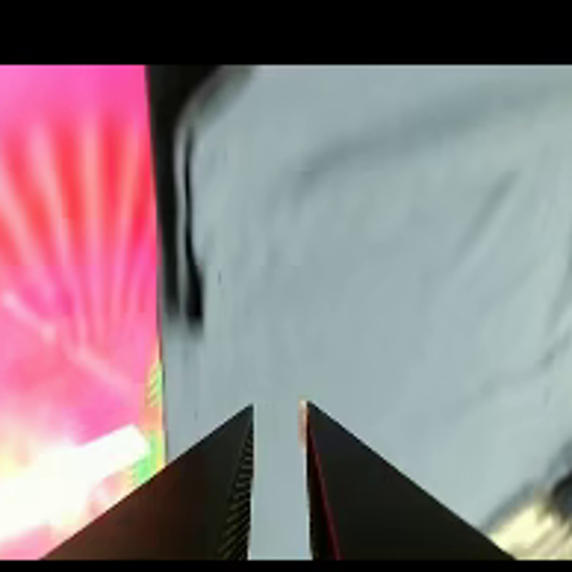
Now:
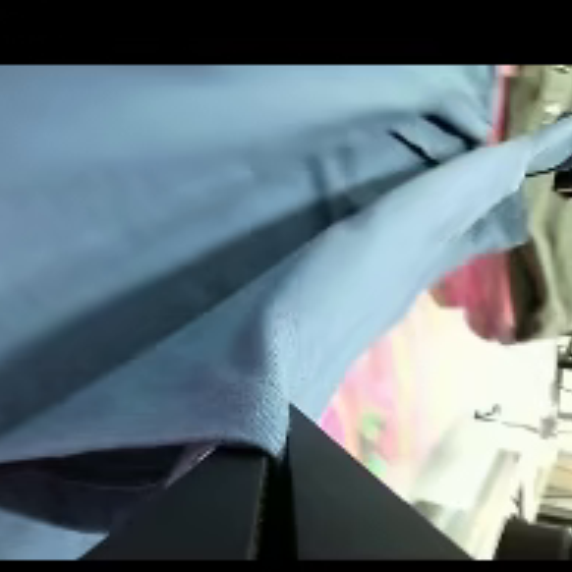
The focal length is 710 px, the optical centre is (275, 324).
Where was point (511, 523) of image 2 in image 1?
out of view
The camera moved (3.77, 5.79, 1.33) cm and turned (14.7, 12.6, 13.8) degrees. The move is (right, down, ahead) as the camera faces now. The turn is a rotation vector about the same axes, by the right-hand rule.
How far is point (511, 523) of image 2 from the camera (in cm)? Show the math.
Same point in image 1: out of view, so can't triangulate
Depth ≈ 80.3 cm
